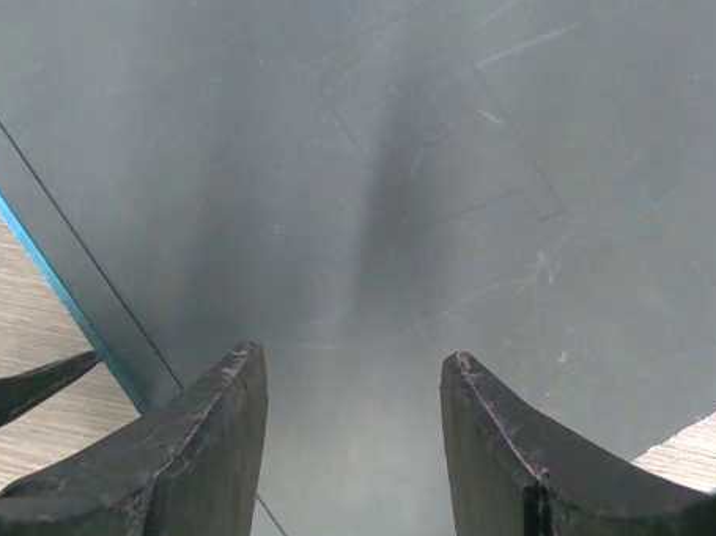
How far is the spot at <200, 304> from me, looking through this camera? Round it. Answer: 25 centimetres.
Give the depth of the spot at <334, 290> relative to the camera. Round it. Answer: 24 centimetres.
What's the as-the-crow-flies distance from the spot at <200, 304> to the spot at <153, 153>? Round it. Answer: 6 centimetres.
How far off is the spot at <199, 247> from whoever took this picture? Round it. Answer: 24 centimetres.
How far is the spot at <170, 57> from where the picture was taken? Round it. Answer: 24 centimetres.
